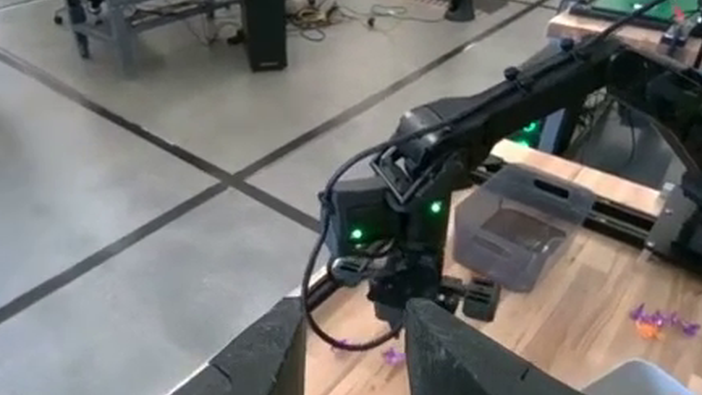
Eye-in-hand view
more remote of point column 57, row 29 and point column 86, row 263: point column 57, row 29
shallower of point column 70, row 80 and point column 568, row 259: point column 568, row 259
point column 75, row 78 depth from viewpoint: 11.2 feet
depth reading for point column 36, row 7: 15.0 feet
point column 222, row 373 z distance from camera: 0.2 feet
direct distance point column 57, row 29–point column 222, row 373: 16.1 feet
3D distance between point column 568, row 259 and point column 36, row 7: 17.2 feet
